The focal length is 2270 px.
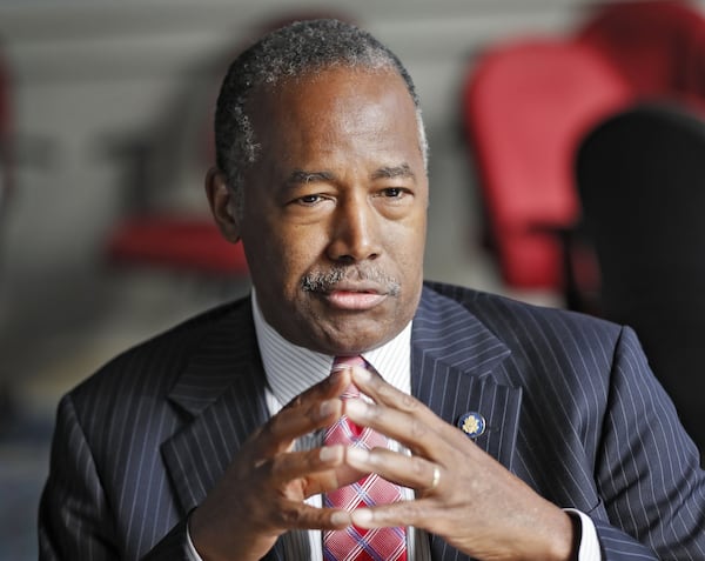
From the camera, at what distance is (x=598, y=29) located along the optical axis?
8.32 meters

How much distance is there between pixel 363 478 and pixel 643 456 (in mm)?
381

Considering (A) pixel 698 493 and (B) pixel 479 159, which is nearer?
(A) pixel 698 493

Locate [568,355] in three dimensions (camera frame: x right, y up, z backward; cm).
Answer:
(27, -10, -289)

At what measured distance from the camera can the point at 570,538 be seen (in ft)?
8.05

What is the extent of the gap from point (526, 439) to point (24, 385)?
6861 millimetres

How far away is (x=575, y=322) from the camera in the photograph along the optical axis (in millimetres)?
2979

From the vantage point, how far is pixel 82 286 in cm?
991

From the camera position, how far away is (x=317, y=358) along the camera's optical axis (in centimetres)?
288

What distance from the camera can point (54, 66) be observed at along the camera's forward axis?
955 cm

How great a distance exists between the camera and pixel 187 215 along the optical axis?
29.9ft

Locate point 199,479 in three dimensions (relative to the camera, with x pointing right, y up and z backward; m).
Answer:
(-0.20, -0.25, -2.90)

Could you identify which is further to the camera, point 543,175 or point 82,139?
point 82,139

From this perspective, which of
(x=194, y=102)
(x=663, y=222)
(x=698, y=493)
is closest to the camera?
(x=698, y=493)

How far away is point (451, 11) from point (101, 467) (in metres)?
6.15

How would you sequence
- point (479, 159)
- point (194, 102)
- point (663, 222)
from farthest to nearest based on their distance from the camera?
point (194, 102) > point (479, 159) > point (663, 222)

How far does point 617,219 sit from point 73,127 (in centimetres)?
507

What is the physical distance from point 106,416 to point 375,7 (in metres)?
6.10

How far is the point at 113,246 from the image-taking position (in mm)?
8078

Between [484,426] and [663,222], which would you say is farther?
[663,222]

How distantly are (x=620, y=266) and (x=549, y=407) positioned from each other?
2160 mm

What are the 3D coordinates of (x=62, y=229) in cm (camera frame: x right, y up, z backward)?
(-126, 22, -987)

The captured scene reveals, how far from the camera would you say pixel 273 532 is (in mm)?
2359
